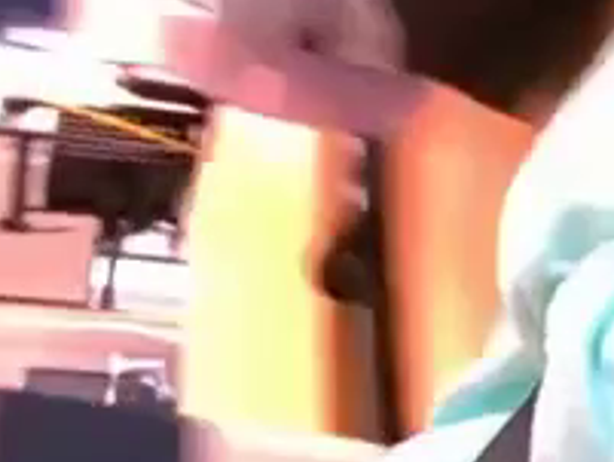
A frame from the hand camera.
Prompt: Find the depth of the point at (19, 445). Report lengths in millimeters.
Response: 261 mm

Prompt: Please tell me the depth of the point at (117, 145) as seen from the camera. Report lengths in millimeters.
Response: 2600 mm

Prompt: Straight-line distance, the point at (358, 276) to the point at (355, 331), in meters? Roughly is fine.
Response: 0.04 m

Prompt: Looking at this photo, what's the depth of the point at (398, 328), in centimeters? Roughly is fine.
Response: 63 cm

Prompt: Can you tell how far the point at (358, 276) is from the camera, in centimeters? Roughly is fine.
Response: 68 cm

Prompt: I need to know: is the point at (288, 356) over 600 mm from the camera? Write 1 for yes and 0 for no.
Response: 1

